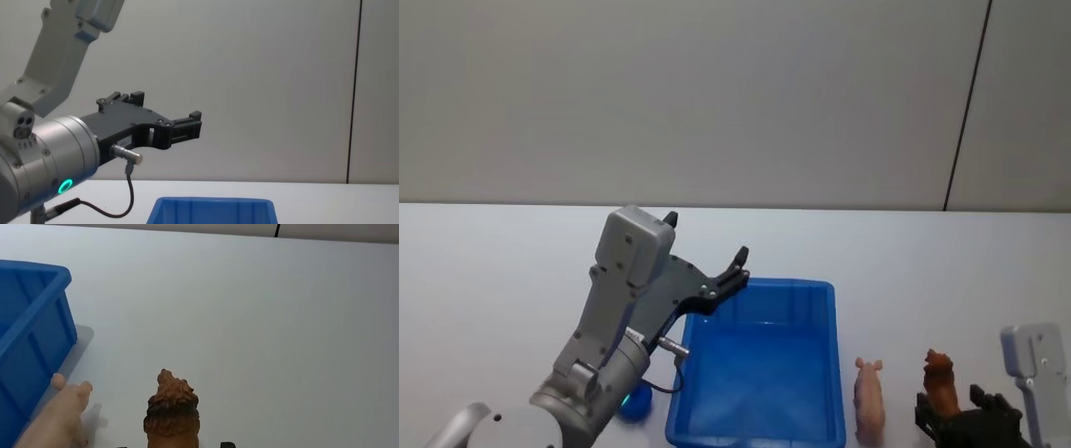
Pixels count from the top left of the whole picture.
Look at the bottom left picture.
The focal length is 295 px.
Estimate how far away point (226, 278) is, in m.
0.377
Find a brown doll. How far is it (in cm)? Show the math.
Position in the image: (172, 425)
Endpoints: (147, 443), (198, 443)
Apparent size = 198 - 147 = 51 px
Physical size ≈ 2.8 cm
Depth = focal length * physical size / apparent size = 295 * 2.8 / 51 = 16.2 cm
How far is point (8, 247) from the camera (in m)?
0.445
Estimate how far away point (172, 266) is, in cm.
39.7
